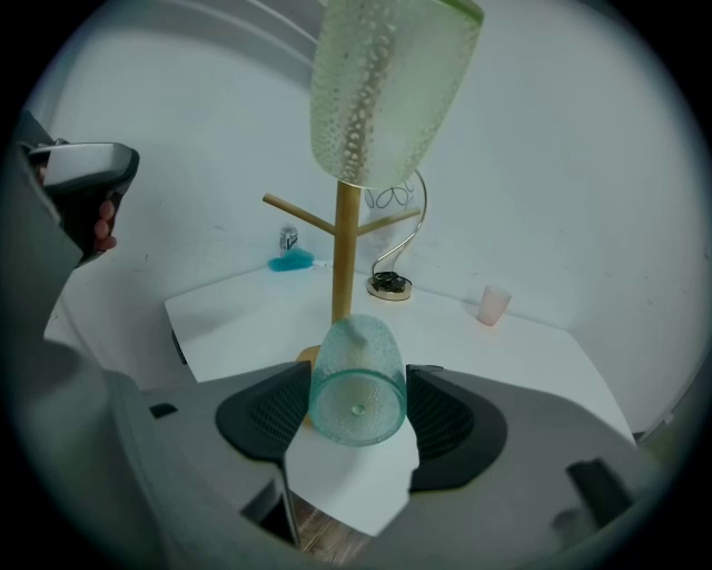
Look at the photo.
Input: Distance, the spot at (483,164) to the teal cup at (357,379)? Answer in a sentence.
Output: The vector from the spot at (483,164) to the teal cup at (357,379) has a length of 63 centimetres.
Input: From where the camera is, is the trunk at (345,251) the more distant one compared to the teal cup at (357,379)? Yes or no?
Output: Yes
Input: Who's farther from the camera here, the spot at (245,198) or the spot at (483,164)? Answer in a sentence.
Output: From the camera's viewpoint, the farther of the spot at (245,198) and the spot at (483,164) is the spot at (245,198).
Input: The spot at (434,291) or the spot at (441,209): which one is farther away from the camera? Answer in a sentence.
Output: Between the spot at (441,209) and the spot at (434,291), the one that lies farther from the camera is the spot at (434,291).
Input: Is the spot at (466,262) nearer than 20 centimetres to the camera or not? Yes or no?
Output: No
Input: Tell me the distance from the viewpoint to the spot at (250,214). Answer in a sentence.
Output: Along the camera's viewing axis, the spot at (250,214) is 53 centimetres out.
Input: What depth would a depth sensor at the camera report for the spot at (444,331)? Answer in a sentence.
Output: The z-distance from the camera to the spot at (444,331) is 37 centimetres.
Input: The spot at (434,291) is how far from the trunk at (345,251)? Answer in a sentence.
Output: The trunk at (345,251) and the spot at (434,291) sit about 51 centimetres from each other.
